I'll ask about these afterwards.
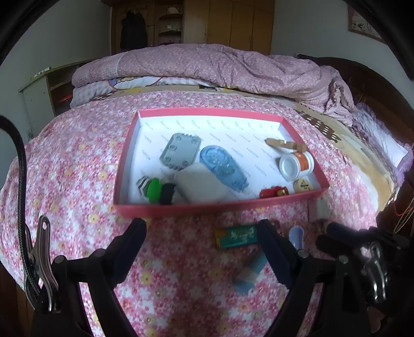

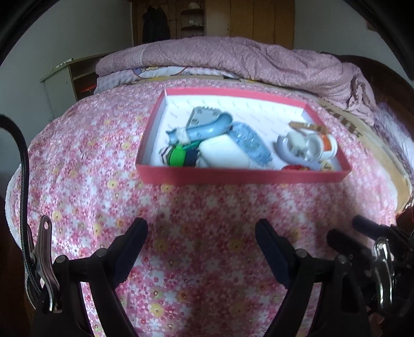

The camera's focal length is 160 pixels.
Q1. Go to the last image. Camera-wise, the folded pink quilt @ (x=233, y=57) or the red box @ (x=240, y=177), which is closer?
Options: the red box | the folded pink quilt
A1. the red box

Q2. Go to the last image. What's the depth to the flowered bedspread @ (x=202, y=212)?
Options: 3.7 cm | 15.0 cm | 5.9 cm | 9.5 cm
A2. 15.0 cm

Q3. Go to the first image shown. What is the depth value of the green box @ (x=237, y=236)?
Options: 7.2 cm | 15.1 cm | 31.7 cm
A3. 15.1 cm

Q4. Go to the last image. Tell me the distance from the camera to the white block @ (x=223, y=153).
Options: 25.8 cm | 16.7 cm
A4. 16.7 cm

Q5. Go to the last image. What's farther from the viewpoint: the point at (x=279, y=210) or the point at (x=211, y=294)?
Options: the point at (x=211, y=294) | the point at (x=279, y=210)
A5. the point at (x=279, y=210)

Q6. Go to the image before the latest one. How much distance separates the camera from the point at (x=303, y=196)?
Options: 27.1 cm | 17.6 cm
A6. 17.6 cm

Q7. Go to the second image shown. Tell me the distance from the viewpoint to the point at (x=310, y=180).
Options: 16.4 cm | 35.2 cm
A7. 16.4 cm

